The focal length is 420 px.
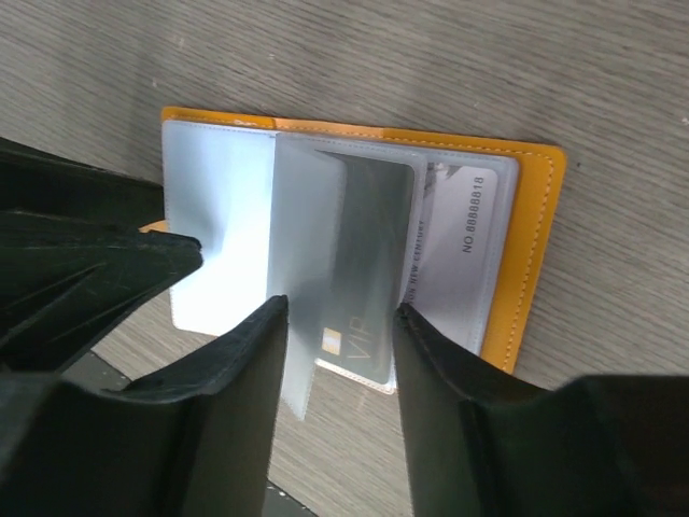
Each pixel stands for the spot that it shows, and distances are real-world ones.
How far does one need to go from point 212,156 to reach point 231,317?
2.80 inches

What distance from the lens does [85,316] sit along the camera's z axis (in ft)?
0.477

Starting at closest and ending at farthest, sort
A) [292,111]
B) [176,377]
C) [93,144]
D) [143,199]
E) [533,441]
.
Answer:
[533,441] → [176,377] → [292,111] → [143,199] → [93,144]

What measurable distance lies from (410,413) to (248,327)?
48 mm

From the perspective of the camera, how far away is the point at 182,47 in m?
0.170

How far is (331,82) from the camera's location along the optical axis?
150mm

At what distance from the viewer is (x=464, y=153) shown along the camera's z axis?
13.1 cm

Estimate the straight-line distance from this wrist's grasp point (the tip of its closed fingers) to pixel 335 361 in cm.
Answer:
3.1

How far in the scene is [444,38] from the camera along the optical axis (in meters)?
0.131

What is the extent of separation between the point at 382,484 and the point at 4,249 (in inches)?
6.99

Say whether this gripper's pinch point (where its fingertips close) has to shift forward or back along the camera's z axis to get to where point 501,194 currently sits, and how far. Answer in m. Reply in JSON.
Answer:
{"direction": "back", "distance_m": 0.020}

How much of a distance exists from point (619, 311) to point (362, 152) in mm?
98

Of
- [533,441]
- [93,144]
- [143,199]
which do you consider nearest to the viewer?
[533,441]

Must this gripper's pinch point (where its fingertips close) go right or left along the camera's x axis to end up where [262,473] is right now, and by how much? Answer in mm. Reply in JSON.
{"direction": "left", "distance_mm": 19}

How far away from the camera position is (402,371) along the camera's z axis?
0.407ft

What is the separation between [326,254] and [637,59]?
0.109 metres

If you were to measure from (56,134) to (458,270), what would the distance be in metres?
0.212

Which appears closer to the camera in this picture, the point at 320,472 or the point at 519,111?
the point at 519,111

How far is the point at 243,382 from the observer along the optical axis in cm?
8.8

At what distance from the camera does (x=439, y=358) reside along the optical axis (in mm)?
92

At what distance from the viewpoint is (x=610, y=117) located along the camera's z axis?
12.0 cm

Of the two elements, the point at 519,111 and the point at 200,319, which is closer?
the point at 519,111

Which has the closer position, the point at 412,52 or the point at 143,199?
the point at 412,52

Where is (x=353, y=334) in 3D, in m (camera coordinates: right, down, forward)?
(0.003, 0.029, 0.162)

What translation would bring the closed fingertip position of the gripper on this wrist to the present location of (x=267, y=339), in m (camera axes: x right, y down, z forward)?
(-0.018, 0.004, -0.036)

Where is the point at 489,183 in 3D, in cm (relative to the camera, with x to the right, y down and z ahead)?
(4.4, -2.3, 12.9)

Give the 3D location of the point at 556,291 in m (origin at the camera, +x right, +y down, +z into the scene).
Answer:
(0.070, 0.011, 0.140)
